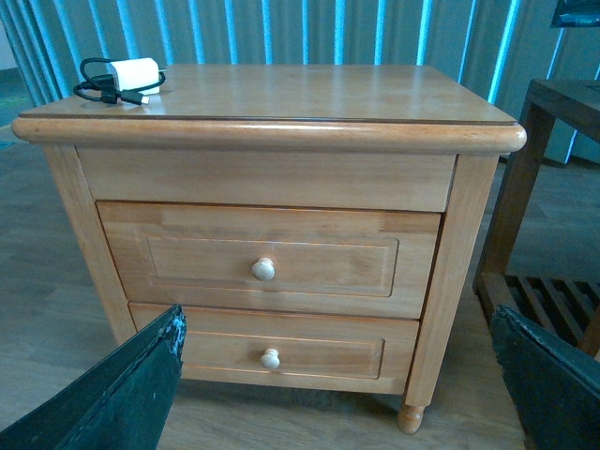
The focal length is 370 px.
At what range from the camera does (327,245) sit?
1.324ft

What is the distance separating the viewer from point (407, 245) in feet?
1.294

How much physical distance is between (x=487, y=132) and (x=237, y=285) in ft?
1.008

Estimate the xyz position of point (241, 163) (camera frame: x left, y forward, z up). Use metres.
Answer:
(0.058, 0.361, 0.064)

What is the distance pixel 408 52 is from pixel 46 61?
5.186 feet

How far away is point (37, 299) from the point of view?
0.890 metres

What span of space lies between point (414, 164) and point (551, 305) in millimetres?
611

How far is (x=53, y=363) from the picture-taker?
72.6 centimetres

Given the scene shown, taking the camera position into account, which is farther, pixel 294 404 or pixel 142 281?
pixel 294 404

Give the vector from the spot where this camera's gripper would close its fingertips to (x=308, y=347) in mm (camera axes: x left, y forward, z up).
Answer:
(-3, 392, -133)

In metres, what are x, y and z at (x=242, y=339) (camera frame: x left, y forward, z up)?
(0.078, 0.497, -0.148)

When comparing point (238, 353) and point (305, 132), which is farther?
point (238, 353)

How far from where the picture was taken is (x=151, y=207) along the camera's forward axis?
0.402 m

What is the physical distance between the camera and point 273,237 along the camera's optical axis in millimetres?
405

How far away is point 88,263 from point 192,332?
0.156 m

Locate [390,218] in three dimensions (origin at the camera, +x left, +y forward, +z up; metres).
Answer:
(-0.091, 0.381, 0.011)

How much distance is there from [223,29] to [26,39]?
0.911 m

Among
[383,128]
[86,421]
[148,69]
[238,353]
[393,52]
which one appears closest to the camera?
[86,421]

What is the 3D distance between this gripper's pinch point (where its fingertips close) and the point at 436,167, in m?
0.281

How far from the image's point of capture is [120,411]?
0.069 metres

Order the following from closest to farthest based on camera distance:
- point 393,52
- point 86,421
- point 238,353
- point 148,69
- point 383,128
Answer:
point 86,421 → point 383,128 → point 148,69 → point 238,353 → point 393,52

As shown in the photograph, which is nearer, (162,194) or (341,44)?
(162,194)

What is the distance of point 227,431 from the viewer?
59.8 centimetres

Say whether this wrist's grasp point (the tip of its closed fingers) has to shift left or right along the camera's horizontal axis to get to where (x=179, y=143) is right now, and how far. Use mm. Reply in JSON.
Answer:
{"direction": "left", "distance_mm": 121}

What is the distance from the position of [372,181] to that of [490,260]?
1.932 ft

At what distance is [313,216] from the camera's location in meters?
0.387

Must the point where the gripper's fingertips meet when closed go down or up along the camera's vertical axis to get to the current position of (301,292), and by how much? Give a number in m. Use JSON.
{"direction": "down", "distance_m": 0.053}
